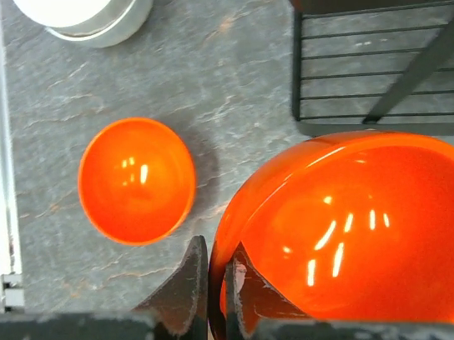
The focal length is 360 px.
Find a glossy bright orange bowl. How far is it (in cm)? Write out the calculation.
Location: (138, 171)
Edge pixels: (137, 117), (137, 244)
Size in the image = 244 − 117 = 127 px
Physical size ≈ 11.3 cm
Depth = focal length × physical size / size in the image = 360 × 11.3 / 127 = 32.0 cm
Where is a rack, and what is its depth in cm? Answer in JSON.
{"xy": [406, 85], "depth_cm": 16.9}
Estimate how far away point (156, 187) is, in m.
0.347
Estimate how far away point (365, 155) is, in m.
0.148
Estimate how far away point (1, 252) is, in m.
0.455
